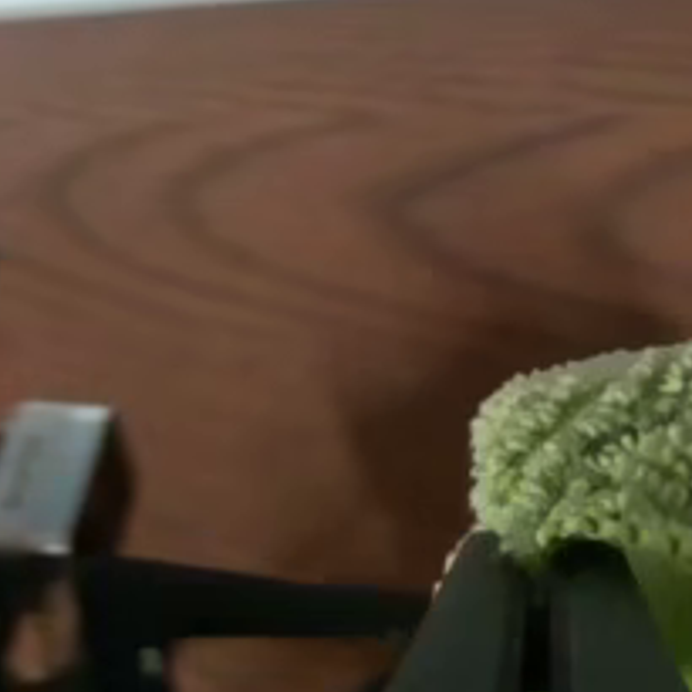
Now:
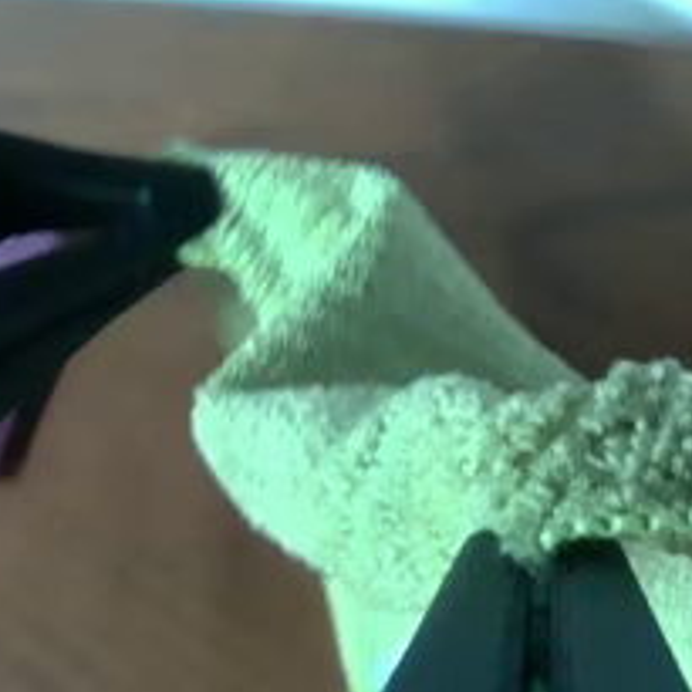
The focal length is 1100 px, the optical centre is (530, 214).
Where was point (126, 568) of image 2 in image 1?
hidden
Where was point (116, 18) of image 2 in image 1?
out of view
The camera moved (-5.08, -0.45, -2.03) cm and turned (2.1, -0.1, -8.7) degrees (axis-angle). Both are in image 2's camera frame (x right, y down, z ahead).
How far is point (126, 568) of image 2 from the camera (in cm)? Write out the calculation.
Match in image 1: hidden, so can't triangulate
Depth by eye ≈ 42.9 cm
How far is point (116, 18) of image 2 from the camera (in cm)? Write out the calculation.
Match in image 1: out of view, so can't triangulate
Depth by eye ≈ 62.8 cm
